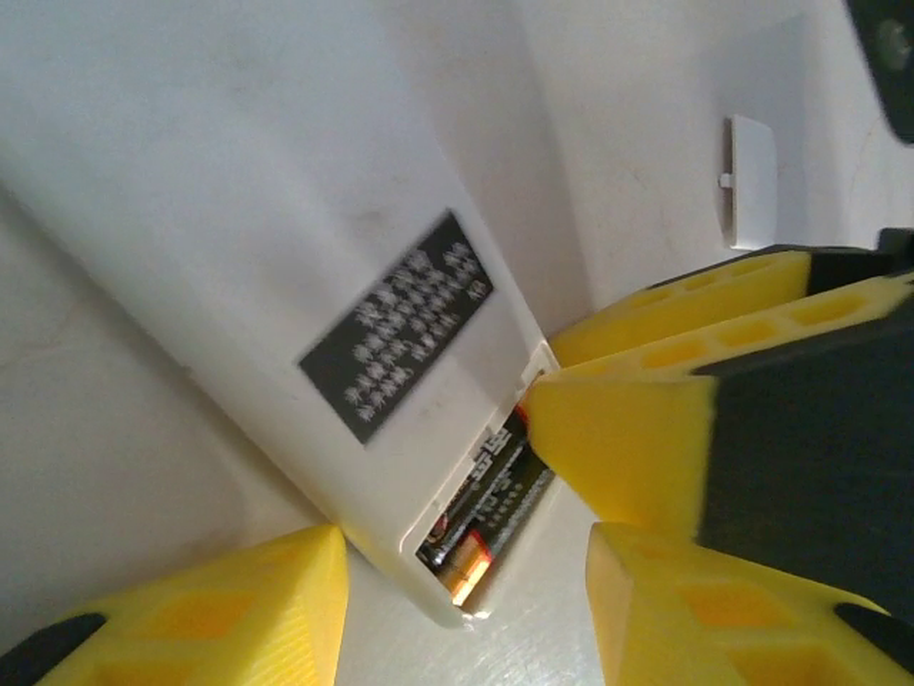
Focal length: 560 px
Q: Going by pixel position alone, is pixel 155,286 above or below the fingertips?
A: above
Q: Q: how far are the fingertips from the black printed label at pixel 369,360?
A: approximately 0.037m
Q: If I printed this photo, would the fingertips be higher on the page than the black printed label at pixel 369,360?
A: no
